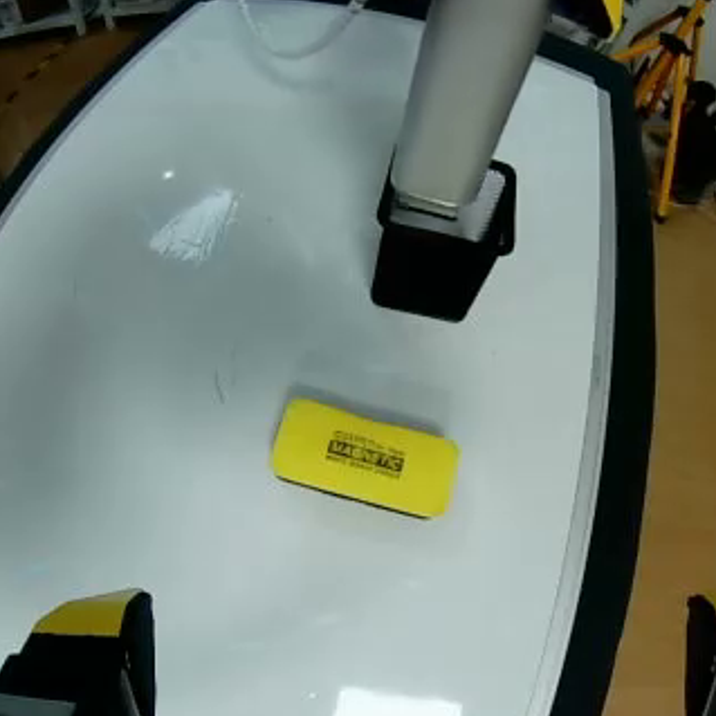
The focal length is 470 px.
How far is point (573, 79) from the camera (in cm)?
49.1
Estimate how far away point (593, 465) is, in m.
0.330
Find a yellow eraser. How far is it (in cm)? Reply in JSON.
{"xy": [335, 452], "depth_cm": 27.5}
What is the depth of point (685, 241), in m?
1.552
